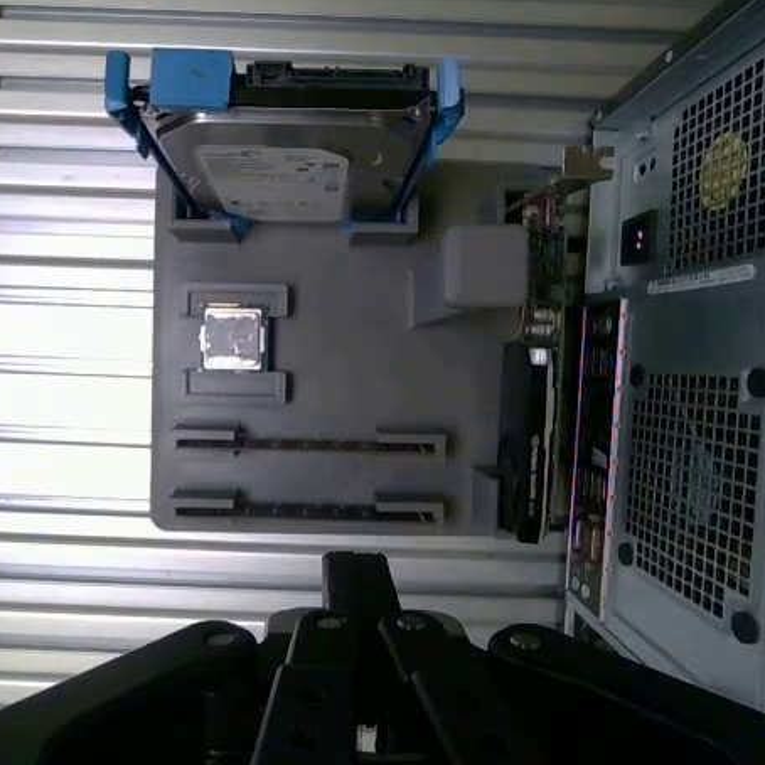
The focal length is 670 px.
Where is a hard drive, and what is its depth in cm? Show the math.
Position in the image: (280, 142)
Endpoints: (132, 135), (437, 148)
Size in pixels = sqrt((437 - 132)^2 + (148 - 135)^2) = 305 px
Real size ≈ 11.0 cm
Depth = focal length * real size / size in pixels = 670 * 11.0 / 305 = 24.2 cm
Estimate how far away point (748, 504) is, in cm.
22.3
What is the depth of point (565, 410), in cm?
37.2
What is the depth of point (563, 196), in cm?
28.6
